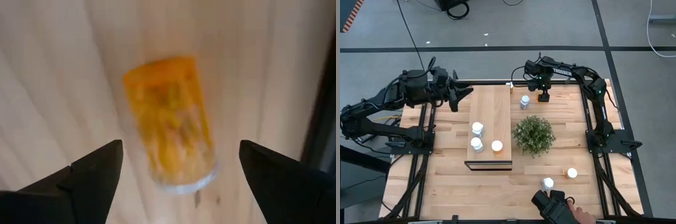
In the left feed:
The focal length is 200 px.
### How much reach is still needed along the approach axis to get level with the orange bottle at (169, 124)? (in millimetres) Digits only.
23

